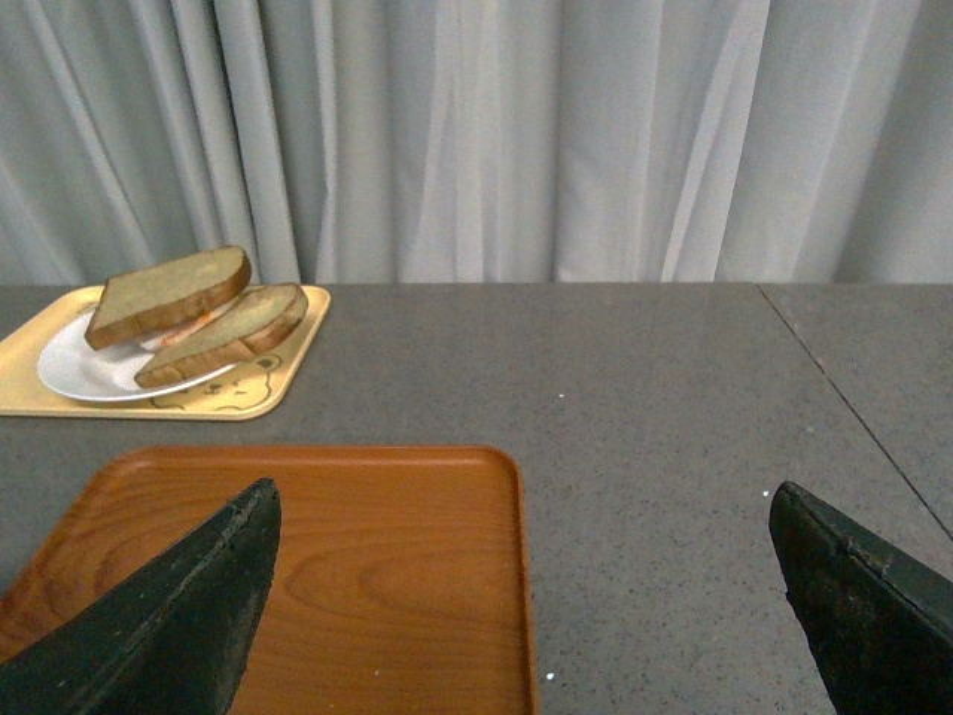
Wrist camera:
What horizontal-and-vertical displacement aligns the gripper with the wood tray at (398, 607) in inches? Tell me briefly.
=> Just 2in to the left and 9in down.
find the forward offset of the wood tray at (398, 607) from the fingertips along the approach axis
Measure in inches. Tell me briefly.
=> Roughly 6in ahead of the tips.
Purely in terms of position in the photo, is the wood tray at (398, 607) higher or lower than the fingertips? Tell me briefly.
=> In the photo, the wood tray at (398, 607) appears lower than the fingertips.
